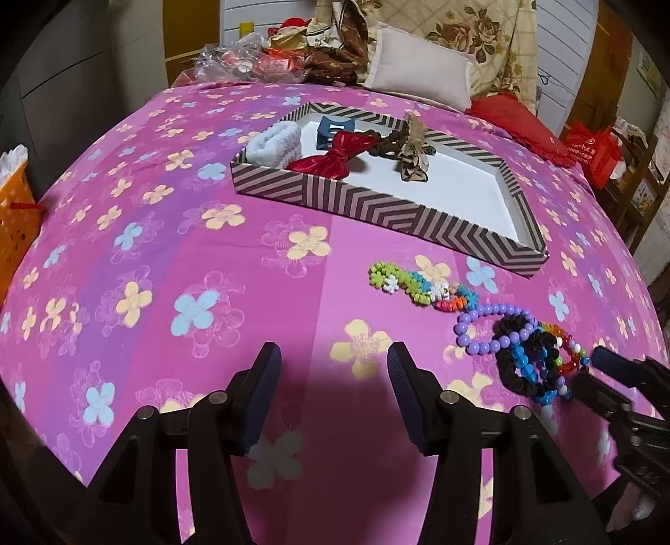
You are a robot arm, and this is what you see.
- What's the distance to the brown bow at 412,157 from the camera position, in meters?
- Roughly 0.278 meters.
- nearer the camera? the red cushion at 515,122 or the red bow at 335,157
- The red bow, it seems.
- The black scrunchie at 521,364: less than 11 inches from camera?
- Yes.
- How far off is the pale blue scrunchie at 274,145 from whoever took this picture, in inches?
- 9.0 inches.
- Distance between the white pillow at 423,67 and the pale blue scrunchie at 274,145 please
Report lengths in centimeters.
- About 86.4 centimeters, straight-line.
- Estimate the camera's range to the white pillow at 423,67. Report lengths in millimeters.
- Depth: 656 millimeters.
